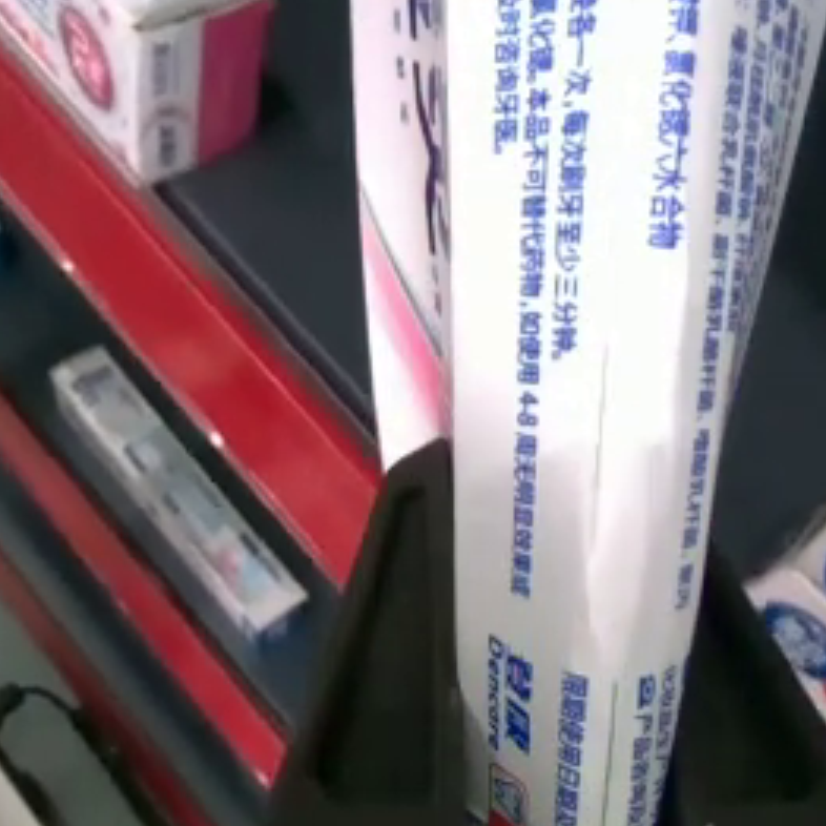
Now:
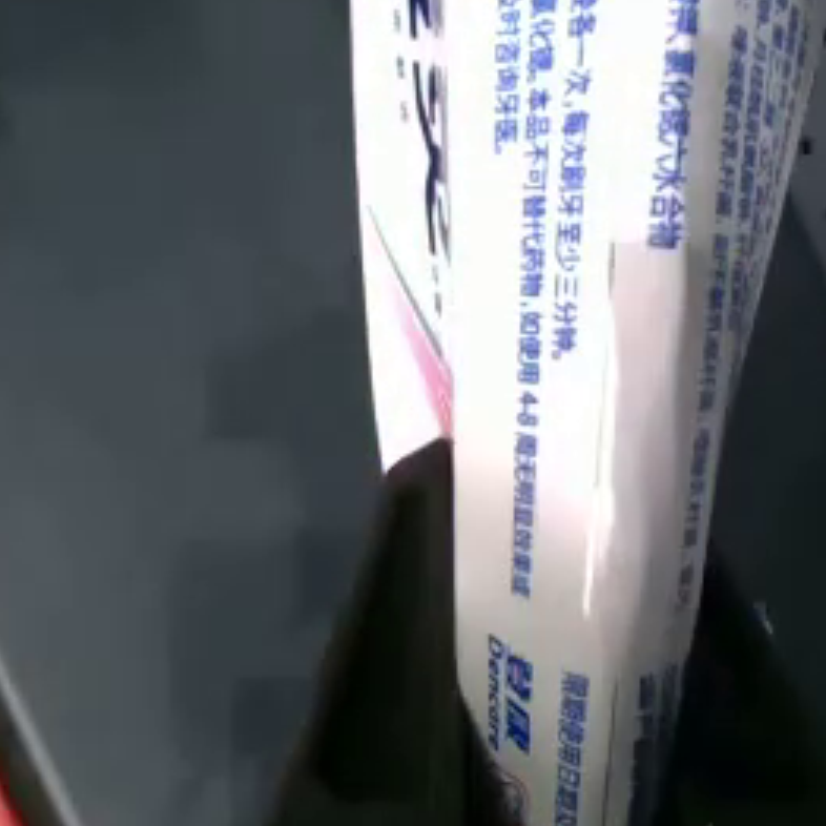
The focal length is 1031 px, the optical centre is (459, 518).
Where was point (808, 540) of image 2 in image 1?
out of view
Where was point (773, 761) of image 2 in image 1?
on the gripper
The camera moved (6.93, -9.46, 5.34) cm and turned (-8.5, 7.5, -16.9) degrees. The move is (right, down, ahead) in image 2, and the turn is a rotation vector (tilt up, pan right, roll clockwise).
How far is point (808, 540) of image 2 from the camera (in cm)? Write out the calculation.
In image 1: out of view, so can't triangulate
Depth by eye ≈ 34.0 cm
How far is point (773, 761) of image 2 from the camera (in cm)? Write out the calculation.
In image 1: it moves with the camera, so can't triangulate
Depth by eye ≈ 8.2 cm
